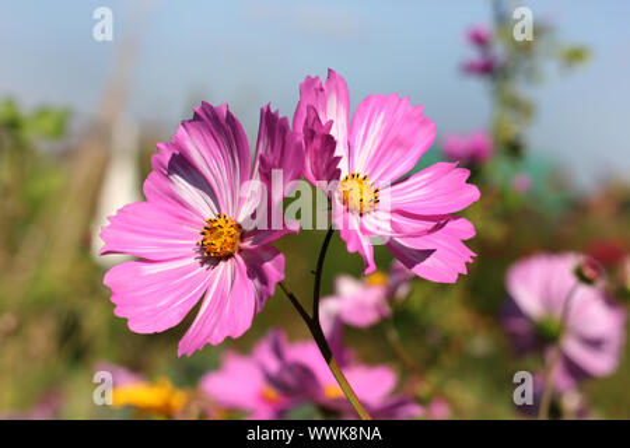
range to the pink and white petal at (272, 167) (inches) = 12.2
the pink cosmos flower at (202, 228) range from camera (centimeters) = 33.7
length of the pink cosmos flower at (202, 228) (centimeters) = 8.7
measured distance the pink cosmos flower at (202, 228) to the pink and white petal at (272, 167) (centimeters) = 4.2
